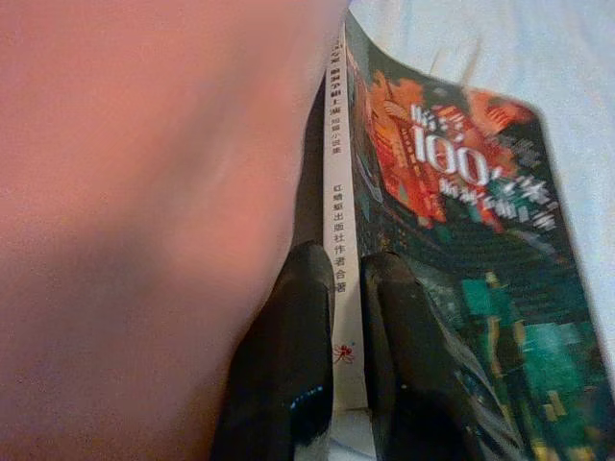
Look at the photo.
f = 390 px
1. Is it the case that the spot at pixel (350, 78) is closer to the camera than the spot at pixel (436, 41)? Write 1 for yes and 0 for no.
1
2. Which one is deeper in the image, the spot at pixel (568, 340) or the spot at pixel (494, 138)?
spot at pixel (494, 138)
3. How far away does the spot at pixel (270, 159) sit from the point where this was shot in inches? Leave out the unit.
3.8
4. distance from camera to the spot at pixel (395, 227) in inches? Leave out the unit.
5.9
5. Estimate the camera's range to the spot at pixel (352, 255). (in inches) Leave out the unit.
3.7
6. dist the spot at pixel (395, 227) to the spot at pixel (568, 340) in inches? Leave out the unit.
3.2
